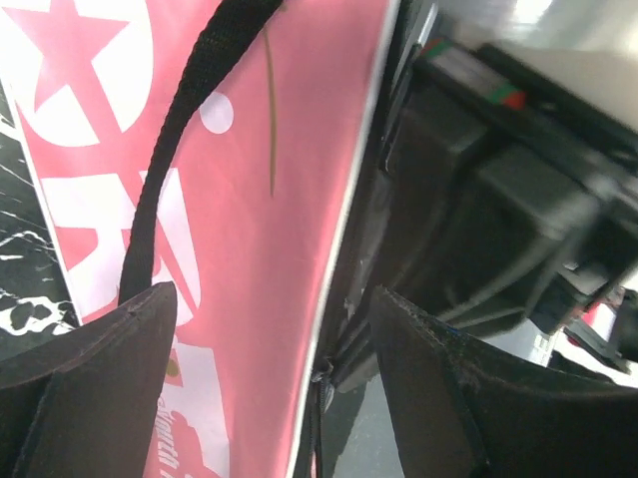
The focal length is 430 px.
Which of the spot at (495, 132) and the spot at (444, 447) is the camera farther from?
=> The spot at (495, 132).
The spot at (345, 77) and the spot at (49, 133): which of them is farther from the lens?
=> The spot at (49, 133).
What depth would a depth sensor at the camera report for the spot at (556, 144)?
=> About 10 cm.
